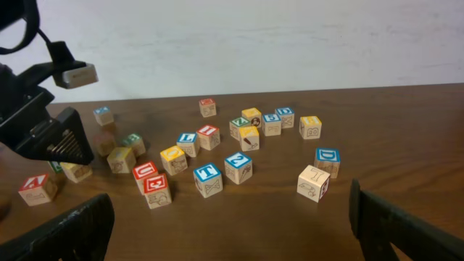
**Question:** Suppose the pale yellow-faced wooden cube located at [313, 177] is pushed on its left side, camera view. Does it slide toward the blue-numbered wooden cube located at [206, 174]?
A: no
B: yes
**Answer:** A

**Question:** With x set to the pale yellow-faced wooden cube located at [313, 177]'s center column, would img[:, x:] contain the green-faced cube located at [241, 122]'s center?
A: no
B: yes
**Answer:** A

